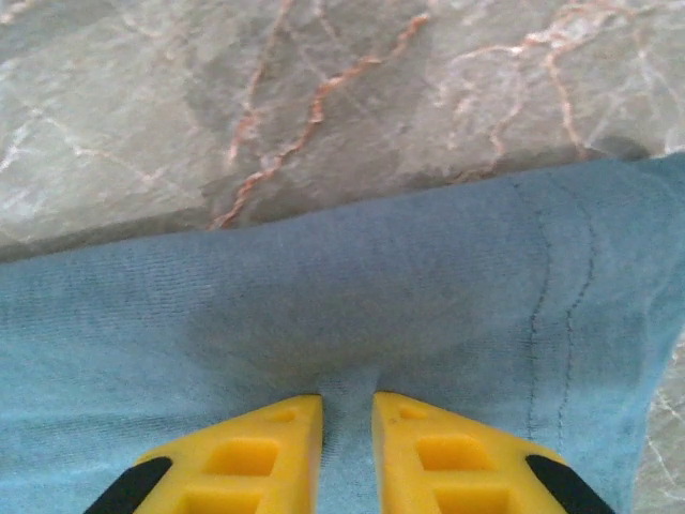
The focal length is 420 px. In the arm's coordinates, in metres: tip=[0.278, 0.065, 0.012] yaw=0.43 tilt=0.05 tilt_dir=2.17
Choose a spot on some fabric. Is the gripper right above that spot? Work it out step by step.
Fabric: at (515, 302)
Spot straight below the gripper: (348, 410)
Gap right in the image ~ 0.031 m
Gap up in the image ~ 0.031 m
Image right, in the arm's axes = (cos(yaw), sin(yaw)) = (cos(0.43), sin(0.43)) = (0.909, 0.417)
Image up, in the arm's axes = (-sin(yaw), cos(yaw)) = (-0.417, 0.909)
Move = gap right * image right + gap up * image up = 0.031 * (0.909, 0.417) + 0.031 * (-0.417, 0.909) = (0.015, 0.041) m
Target = tip + move = (0.278, 0.065) + (0.015, 0.041) = (0.293, 0.106) m
Length of the move = sqrt(0.015**2 + 0.041**2) = 0.044 m
Lined up (within 0.02 m)? 0.044 >= 0.02, so no
